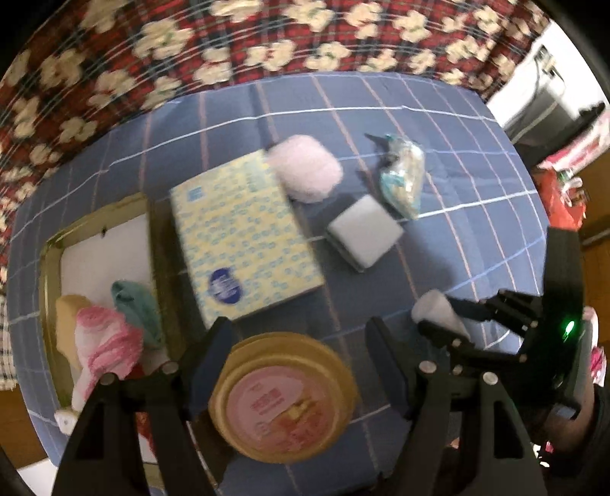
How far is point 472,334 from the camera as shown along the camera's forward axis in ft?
0.688

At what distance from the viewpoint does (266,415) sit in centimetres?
13.9

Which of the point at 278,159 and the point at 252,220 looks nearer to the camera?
the point at 252,220

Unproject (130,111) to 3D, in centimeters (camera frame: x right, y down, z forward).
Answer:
(-26.3, -23.4, 23.8)

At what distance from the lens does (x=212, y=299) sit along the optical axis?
15.7 centimetres

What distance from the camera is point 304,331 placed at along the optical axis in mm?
203

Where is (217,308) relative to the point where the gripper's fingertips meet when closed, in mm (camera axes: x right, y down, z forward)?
(-57, -1, 26)

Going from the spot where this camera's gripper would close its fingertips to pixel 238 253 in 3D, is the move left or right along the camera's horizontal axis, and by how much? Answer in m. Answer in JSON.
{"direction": "left", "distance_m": 0.042}

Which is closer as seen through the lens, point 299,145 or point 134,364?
point 134,364

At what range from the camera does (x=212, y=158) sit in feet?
0.795

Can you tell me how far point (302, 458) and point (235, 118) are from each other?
0.374 metres

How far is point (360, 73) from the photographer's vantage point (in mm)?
304

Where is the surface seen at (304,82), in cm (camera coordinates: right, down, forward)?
(1.0, -27.6, 28.5)

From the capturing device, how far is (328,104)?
0.274 meters

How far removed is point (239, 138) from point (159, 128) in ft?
0.435

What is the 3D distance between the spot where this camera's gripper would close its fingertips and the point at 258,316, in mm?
83

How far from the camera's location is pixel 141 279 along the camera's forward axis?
196 millimetres

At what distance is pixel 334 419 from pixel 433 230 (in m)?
0.221

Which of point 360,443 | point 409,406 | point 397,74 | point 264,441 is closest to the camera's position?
point 409,406

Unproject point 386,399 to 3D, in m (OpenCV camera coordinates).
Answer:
(0.087, 0.138, 0.190)

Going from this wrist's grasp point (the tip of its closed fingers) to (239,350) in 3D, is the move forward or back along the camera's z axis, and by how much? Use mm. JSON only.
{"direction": "forward", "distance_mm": 30}

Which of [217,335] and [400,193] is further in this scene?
[400,193]

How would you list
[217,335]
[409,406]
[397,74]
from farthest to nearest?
[397,74] → [217,335] → [409,406]

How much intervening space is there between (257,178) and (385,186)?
0.132 metres

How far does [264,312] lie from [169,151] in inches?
9.23

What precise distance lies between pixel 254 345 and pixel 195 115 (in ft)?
0.996

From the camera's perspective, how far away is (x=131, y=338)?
0.442 feet
